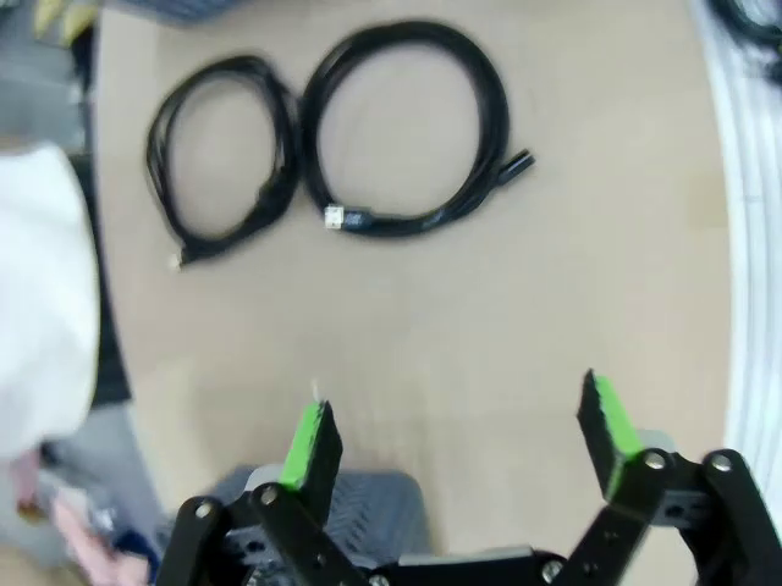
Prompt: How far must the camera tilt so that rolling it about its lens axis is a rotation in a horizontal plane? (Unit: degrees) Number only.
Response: 17

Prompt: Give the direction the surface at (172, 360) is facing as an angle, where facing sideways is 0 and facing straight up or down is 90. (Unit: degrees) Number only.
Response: 90

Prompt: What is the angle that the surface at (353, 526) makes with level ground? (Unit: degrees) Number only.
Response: 86

